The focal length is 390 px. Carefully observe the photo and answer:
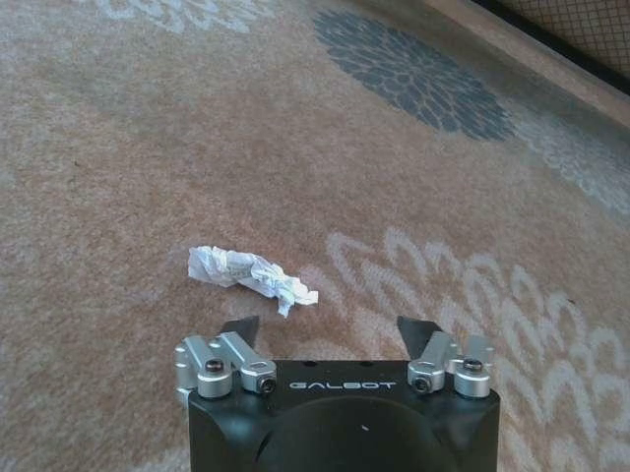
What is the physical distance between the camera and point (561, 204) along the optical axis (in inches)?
19.95

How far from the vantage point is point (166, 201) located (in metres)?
0.26

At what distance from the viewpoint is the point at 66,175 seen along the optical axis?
0.791ft

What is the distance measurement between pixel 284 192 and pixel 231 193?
4.5 centimetres

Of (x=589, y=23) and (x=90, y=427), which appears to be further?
(x=589, y=23)

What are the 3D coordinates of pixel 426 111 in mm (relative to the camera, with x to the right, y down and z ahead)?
(163, -179, 539)

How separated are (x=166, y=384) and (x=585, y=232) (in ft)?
1.68

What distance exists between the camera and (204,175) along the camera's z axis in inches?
11.36

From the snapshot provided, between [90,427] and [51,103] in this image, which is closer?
[90,427]

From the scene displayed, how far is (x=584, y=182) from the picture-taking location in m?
0.59

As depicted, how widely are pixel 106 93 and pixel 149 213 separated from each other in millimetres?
132

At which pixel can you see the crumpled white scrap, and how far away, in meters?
[251, 273], 0.232 meters

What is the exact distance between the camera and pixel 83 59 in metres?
0.32

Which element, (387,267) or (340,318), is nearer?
(340,318)

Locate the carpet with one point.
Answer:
(119, 196)

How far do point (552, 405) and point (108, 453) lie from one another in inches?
11.01

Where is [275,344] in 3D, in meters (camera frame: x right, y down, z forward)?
(-0.020, 0.061, 0.220)

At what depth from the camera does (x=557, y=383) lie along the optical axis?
28.6cm

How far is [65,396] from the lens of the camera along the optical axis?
0.17 m
